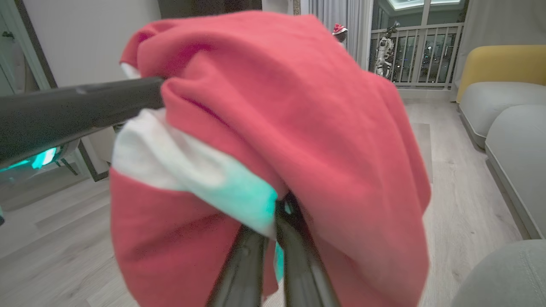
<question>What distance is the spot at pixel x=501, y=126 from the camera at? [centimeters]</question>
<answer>Approx. 110.9 cm</answer>
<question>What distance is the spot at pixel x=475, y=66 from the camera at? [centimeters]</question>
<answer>Approx. 208.7 cm</answer>
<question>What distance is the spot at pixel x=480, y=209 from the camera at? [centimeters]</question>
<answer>Approx. 89.7 cm</answer>
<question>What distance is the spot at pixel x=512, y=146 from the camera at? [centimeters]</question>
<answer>Approx. 93.4 cm</answer>
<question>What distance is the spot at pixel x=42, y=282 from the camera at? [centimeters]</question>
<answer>Approx. 71.0 cm</answer>
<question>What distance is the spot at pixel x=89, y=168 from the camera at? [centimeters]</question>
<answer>Approx. 137.9 cm</answer>
